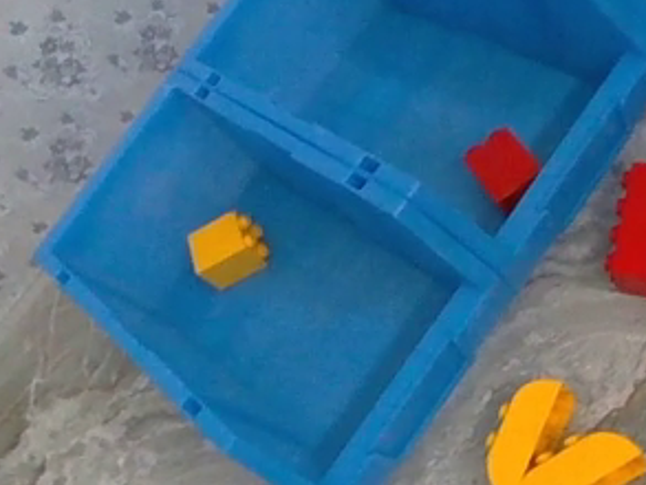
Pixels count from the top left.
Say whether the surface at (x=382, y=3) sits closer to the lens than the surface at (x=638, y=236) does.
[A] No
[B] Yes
A
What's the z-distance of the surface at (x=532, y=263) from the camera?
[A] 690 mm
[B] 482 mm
B
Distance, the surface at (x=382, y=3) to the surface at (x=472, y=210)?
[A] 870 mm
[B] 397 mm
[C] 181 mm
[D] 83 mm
C
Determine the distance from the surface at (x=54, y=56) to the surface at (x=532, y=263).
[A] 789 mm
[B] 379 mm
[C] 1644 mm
B
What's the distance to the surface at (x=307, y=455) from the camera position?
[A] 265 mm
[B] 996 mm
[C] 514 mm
C
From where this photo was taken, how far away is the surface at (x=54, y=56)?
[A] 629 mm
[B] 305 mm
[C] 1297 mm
A
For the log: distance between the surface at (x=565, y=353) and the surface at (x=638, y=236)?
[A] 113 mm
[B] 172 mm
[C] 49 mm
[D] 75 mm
D
